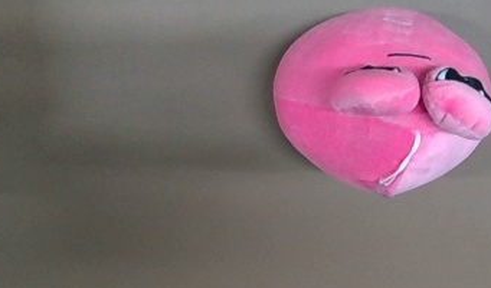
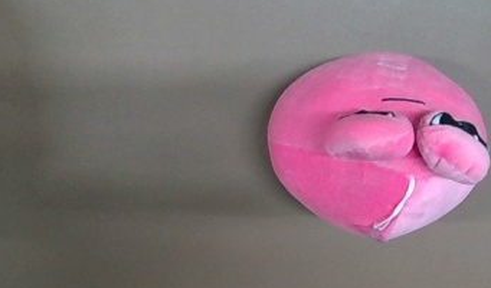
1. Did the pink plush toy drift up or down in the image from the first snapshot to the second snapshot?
down
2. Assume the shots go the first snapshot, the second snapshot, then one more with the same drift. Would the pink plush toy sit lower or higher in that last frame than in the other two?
lower
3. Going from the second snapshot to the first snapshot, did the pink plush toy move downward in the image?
no
